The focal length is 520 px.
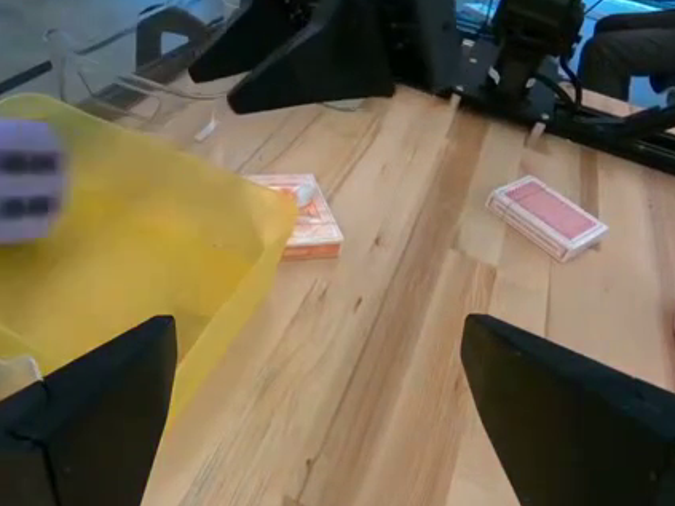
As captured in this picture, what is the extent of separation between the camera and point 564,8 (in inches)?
22.65

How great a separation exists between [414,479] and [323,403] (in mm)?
68

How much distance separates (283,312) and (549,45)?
0.474m

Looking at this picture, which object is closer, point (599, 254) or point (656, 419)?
point (656, 419)

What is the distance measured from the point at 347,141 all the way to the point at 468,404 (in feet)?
1.038

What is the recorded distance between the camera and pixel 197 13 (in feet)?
2.034

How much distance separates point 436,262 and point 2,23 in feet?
9.395

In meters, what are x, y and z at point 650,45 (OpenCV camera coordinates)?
(1.104, -0.739, 1.950)

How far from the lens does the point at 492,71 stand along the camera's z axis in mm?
676

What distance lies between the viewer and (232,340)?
0.344 metres

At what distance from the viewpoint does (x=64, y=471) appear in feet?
0.190

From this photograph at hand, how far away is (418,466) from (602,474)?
0.846 ft

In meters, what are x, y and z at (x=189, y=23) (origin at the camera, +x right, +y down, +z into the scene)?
(-0.184, -0.285, 0.619)

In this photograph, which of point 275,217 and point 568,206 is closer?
point 275,217

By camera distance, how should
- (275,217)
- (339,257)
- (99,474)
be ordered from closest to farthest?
(99,474)
(275,217)
(339,257)

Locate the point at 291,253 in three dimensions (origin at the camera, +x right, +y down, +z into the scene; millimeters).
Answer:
(-38, 0, 407)

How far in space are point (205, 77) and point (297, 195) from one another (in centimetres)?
15.7

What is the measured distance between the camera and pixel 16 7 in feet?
8.366

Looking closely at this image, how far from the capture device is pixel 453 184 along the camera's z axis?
1.790 ft

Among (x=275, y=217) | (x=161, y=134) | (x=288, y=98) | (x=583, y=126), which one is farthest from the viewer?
(x=583, y=126)

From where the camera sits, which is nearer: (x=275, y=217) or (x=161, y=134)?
(x=275, y=217)

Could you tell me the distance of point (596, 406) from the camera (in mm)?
73

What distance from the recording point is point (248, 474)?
0.283m
